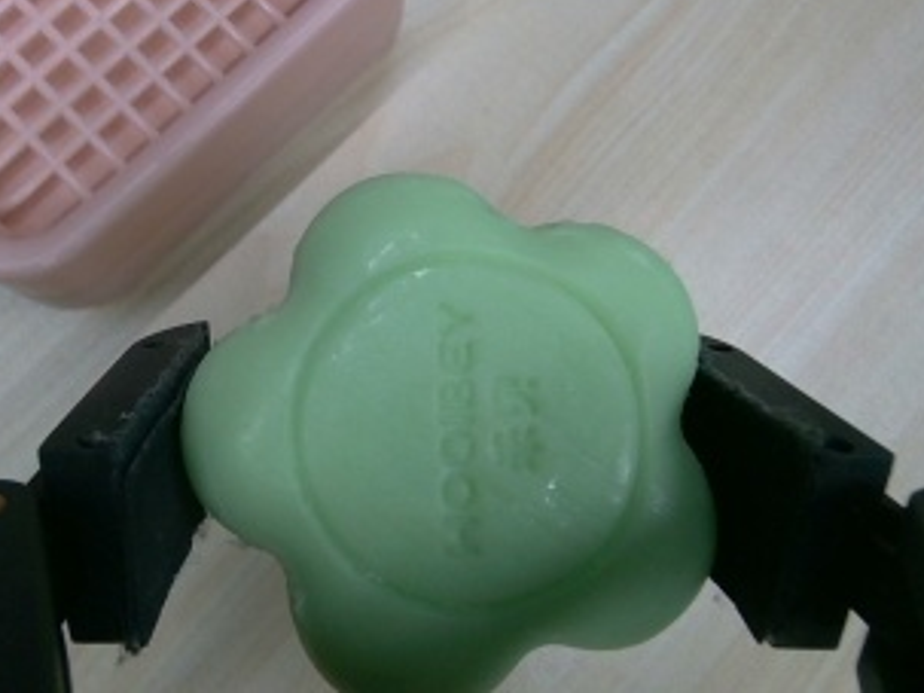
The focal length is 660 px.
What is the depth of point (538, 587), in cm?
7.2
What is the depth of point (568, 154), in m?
0.168
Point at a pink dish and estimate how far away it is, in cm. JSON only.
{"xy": [80, 105], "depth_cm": 15.3}
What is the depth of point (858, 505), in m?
0.066
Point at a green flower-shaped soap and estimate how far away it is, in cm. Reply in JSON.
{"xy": [449, 438], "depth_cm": 7.2}
